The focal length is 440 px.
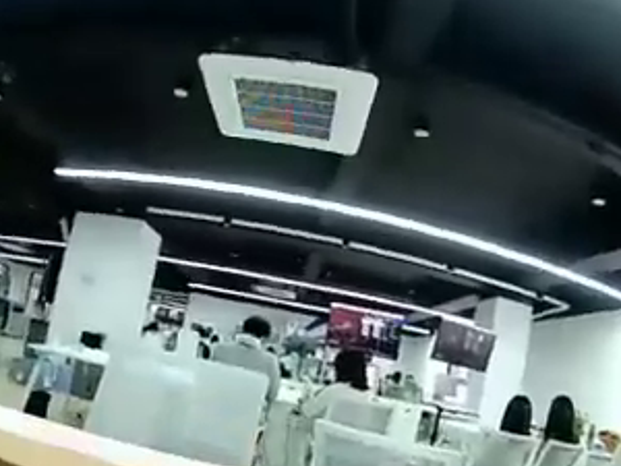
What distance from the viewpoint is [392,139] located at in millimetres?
3102

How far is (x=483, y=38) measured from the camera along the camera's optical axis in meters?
2.050

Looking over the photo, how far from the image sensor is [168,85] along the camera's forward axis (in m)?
2.720

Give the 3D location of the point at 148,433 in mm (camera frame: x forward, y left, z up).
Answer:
(965, 407, -506)

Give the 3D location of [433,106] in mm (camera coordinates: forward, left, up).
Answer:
(2692, -817, 843)

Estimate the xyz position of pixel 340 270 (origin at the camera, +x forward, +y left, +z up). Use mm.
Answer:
(4741, -327, -396)

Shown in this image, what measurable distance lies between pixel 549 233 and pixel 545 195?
71.6cm

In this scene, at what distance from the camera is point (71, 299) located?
4052 mm

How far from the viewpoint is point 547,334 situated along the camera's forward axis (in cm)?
499.1

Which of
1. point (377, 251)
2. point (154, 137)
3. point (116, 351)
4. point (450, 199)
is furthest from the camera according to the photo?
point (377, 251)

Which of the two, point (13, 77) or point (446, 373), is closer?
point (13, 77)

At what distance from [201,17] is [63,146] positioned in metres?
2.142

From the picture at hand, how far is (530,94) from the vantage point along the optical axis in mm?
2331

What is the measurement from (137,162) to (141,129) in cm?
58.7

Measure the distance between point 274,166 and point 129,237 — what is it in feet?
6.152

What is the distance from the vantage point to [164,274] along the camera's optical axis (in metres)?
4.413

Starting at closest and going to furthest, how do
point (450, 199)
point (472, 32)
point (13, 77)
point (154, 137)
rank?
point (472, 32)
point (13, 77)
point (154, 137)
point (450, 199)

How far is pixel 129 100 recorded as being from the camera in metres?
2.871

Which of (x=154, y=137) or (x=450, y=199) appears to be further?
(x=450, y=199)

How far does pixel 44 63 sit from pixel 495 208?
3.701 m

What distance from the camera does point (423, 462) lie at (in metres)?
0.976

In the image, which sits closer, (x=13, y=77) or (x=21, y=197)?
(x=13, y=77)

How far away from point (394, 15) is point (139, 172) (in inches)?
111.80
